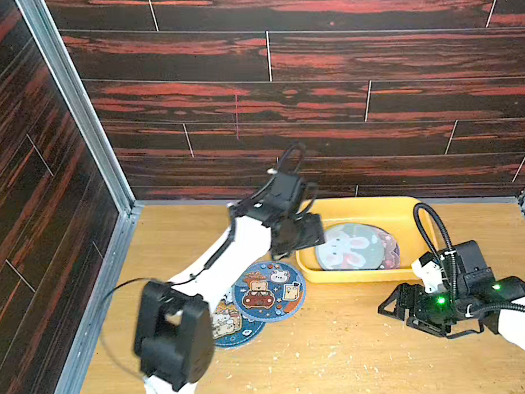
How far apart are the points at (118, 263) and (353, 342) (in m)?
0.65
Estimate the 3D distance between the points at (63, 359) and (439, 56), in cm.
107.3
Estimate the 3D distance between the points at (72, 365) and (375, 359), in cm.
69.0
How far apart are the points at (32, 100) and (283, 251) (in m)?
0.59
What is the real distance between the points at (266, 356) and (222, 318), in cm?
14.3
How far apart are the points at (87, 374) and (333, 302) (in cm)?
56.8
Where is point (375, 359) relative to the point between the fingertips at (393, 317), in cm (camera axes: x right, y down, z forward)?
-2.3, 11.0, 8.7
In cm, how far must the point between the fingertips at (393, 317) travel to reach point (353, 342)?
14.9
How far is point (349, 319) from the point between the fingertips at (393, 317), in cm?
15.9
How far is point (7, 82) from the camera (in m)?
0.78
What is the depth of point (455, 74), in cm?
94.3
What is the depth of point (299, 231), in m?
0.82
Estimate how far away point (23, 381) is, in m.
0.81
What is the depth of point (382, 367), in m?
0.91
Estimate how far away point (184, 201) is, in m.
1.25
